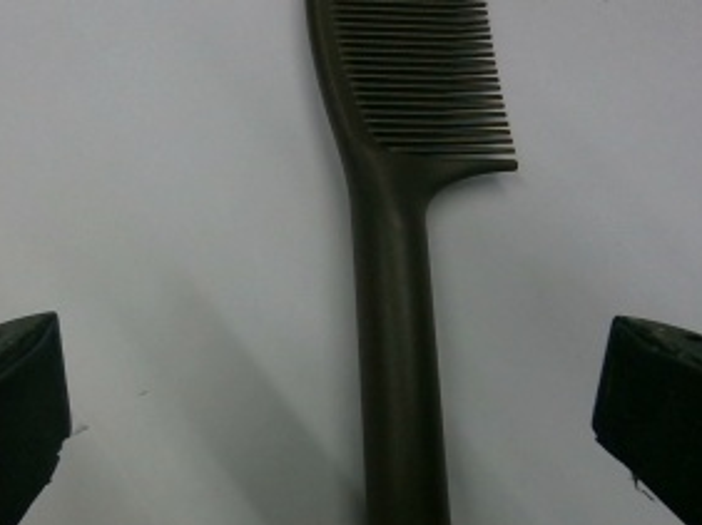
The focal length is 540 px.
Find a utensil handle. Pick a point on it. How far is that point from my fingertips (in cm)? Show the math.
Where the fingertips would meet: at (325, 329), depth ~ 11.2 cm
Utensil handle: at (407, 481), depth ~ 12.2 cm
Ahead = object depth - fingertip depth = 12.2 - 11.2 = 1.0 cm
Right of the fingertips ~ 1.9 cm
Down from the fingertips ~ 3.5 cm
Total distance = sqrt(ahead**2 + right**2 + down**2) = sqrt(1.0**2 + 1.9**2 + 3.5**2) = 4.1 cm
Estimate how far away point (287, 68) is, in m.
0.153
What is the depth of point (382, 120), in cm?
14.0
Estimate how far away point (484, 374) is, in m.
0.139
